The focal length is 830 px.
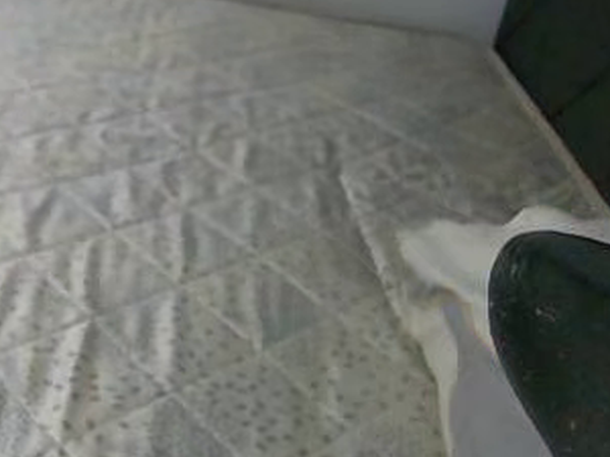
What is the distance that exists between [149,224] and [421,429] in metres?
0.31

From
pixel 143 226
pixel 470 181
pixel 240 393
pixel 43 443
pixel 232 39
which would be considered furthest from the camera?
pixel 232 39

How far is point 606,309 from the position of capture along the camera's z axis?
8.5cm

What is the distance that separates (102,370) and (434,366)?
258 millimetres

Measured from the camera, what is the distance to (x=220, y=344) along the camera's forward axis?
2.208 feet

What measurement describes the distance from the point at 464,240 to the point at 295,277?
6.35 inches

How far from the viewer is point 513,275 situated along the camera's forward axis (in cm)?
10.3

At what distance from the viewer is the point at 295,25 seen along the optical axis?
4.390 feet

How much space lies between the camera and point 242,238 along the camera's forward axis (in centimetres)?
80.4

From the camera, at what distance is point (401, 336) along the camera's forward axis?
2.442 feet

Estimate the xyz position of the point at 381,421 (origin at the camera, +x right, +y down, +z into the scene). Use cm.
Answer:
(5.6, 14.9, 65.4)

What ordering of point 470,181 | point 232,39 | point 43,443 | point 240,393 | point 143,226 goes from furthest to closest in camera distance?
point 232,39 > point 470,181 > point 143,226 > point 240,393 > point 43,443

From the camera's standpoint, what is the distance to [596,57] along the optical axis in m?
1.11

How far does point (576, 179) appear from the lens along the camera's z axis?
3.541ft

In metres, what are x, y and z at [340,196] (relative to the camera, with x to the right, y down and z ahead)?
(0.036, -0.036, 0.919)

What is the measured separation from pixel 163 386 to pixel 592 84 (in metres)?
0.75

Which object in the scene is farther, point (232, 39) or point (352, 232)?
point (232, 39)

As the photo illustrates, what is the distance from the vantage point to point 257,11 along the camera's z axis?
4.445 ft

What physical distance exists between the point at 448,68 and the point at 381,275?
1.986 feet

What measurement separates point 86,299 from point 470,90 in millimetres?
770

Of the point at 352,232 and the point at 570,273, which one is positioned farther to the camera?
the point at 352,232

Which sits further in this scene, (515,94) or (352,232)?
(515,94)

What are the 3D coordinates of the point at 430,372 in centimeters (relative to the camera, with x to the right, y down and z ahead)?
(10.2, 12.0, 71.5)
